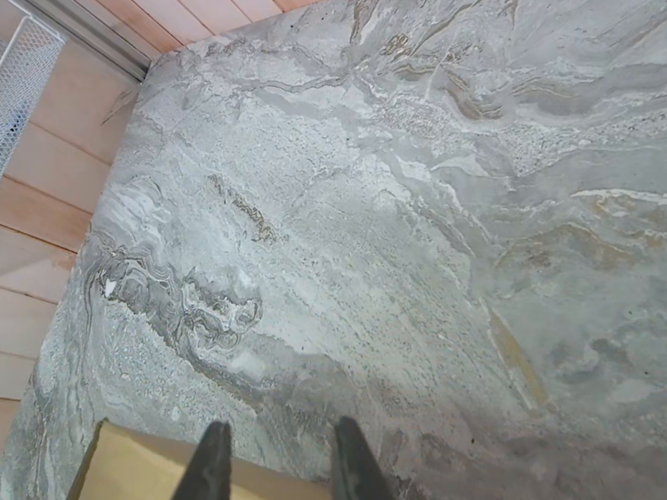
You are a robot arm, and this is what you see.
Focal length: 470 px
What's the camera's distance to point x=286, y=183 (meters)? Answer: approximately 0.397 meters
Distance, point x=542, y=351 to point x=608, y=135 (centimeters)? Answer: approximately 11.6 centimeters
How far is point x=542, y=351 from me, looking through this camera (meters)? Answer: approximately 0.263 meters
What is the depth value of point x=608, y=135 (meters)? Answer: approximately 0.272 meters
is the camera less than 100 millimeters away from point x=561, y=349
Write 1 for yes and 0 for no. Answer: 0
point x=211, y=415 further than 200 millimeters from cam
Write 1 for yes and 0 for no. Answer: 1
